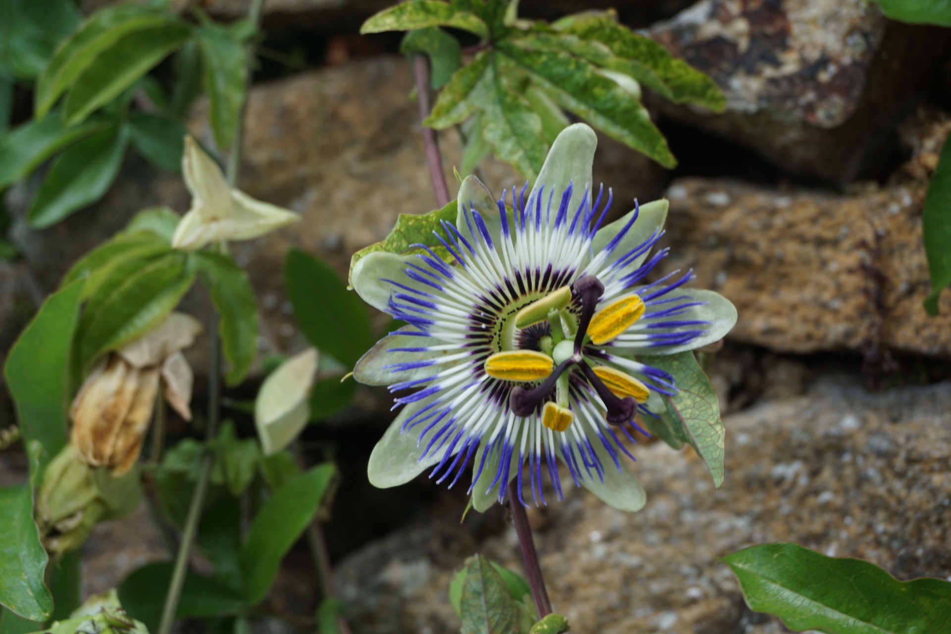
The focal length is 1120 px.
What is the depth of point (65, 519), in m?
0.283
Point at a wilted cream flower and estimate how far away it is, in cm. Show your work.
Location: (132, 393)
Edge pixels: (81, 459), (189, 317)
Size in pixels = sqrt((189 - 81)^2 + (459 - 317)^2) = 178 px
True size ≈ 4.7 cm
Depth = focal length * true size / size in pixels = 1120 * 4.7 / 178 = 29.6 cm
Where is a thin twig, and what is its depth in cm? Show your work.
Location: (428, 131)
Edge pixels: (416, 53), (441, 205)
Size in pixels = sqrt((441 - 416)^2 + (205 - 53)^2) = 154 px
True size ≈ 3.7 cm
Depth = focal length * true size / size in pixels = 1120 * 3.7 / 154 = 26.9 cm
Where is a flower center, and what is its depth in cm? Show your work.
Location: (570, 353)
Edge pixels: (519, 414), (631, 294)
Size in pixels = sqrt((631 - 519)^2 + (414 - 294)^2) = 164 px
True size ≈ 3.4 cm
Depth = focal length * true size / size in pixels = 1120 * 3.4 / 164 = 23.2 cm
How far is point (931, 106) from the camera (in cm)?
31.9
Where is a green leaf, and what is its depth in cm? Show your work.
Location: (591, 97)
Edge pixels: (501, 42), (676, 162)
Size in pixels = sqrt((676 - 501)^2 + (162 - 42)^2) = 212 px
True size ≈ 5.1 cm
Depth = focal length * true size / size in pixels = 1120 * 5.1 / 212 = 26.9 cm
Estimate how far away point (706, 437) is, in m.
0.230
